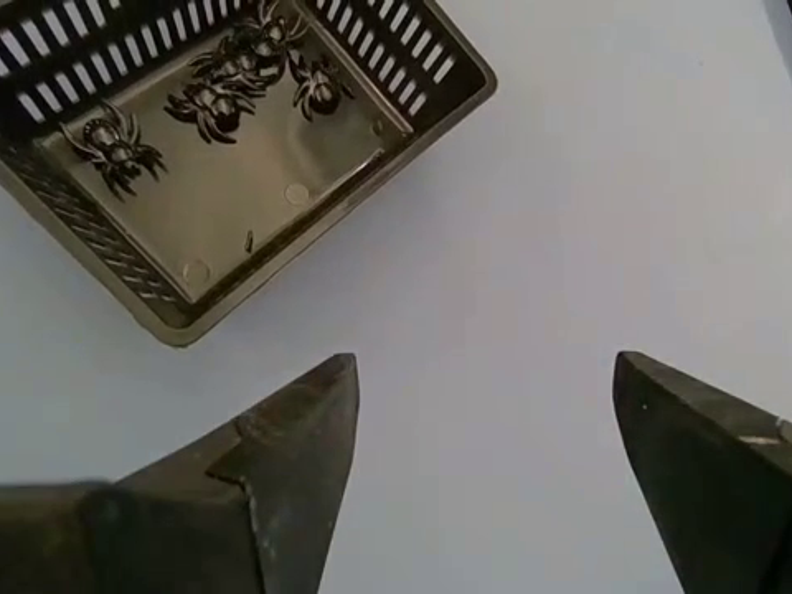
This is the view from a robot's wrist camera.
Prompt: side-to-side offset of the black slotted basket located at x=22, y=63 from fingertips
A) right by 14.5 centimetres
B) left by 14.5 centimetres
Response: B) left by 14.5 centimetres

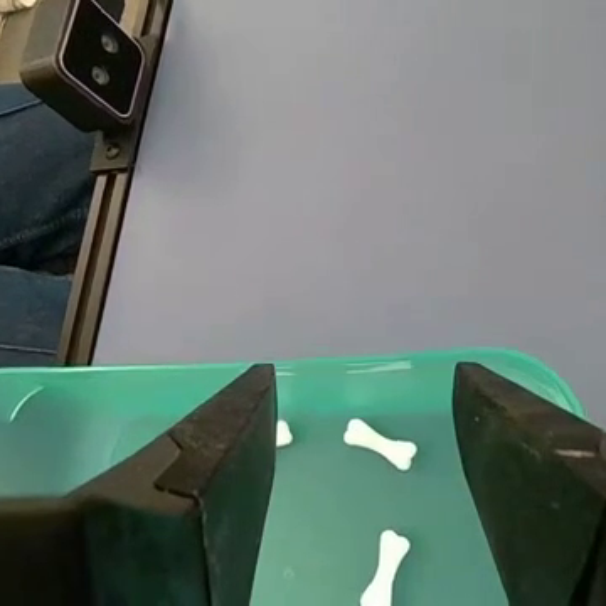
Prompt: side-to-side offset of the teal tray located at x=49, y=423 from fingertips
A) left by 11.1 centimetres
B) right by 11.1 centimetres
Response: A) left by 11.1 centimetres

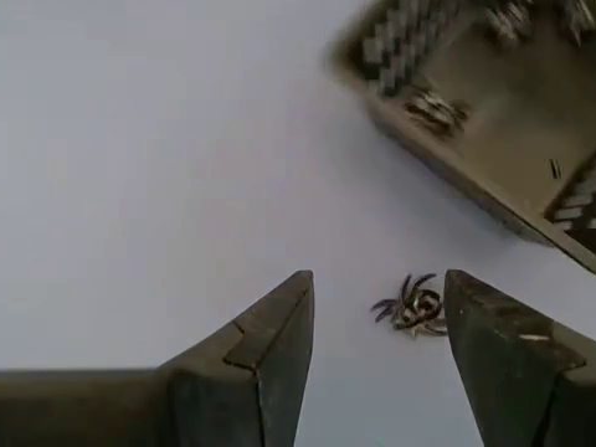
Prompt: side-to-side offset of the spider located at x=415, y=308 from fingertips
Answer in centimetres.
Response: Right by 1.9 centimetres

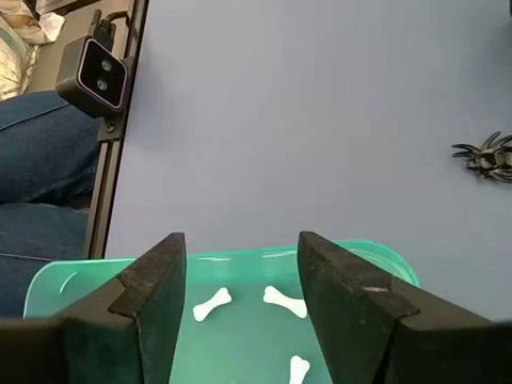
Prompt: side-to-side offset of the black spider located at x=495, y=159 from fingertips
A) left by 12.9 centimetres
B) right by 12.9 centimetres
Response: B) right by 12.9 centimetres

